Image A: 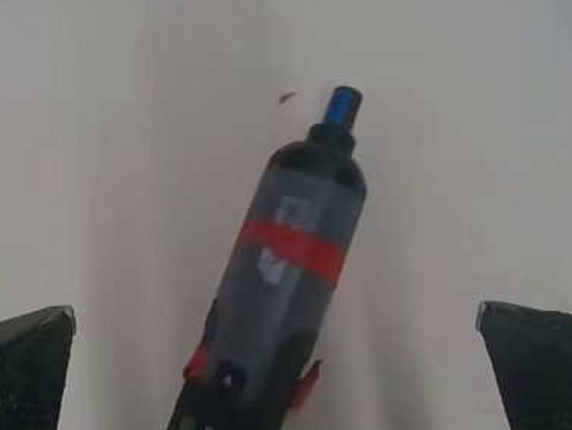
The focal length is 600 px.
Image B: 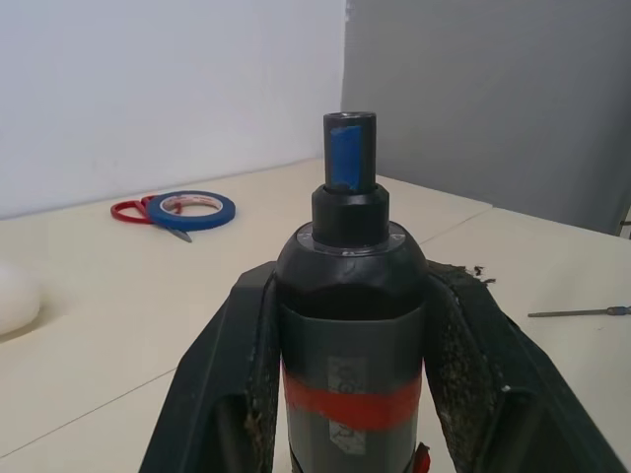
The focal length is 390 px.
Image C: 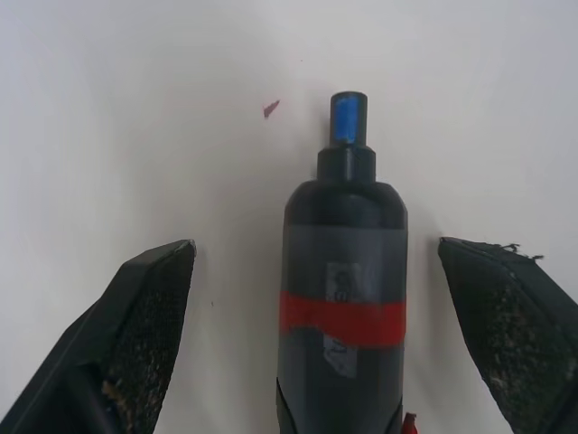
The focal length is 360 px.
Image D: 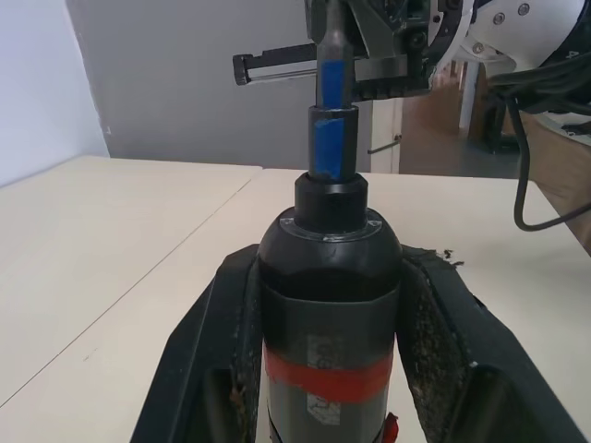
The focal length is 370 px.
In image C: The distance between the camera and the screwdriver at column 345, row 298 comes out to 8.1 centimeters.
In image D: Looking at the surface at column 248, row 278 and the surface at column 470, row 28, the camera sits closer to the surface at column 248, row 278.
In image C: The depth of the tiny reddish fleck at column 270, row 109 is 10.8 centimeters.
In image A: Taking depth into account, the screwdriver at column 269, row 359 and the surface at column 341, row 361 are 2.8 centimeters apart.
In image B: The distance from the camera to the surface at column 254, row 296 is 7.7 centimeters.
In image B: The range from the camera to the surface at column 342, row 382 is 7.9 centimeters.
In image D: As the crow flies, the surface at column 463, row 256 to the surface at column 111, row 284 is 31.6 centimeters.
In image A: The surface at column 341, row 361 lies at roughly 17.0 centimeters from the camera.
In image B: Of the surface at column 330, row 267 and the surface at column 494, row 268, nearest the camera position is the surface at column 330, row 267.
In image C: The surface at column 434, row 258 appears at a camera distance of 10.3 centimeters.
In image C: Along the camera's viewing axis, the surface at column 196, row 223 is 10.8 centimeters out.
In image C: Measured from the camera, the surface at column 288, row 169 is 10.6 centimeters away.
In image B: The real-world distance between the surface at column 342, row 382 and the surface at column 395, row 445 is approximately 2.4 centimeters.
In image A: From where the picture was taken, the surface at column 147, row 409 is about 17.5 centimeters away.
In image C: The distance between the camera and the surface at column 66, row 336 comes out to 6.0 centimeters.
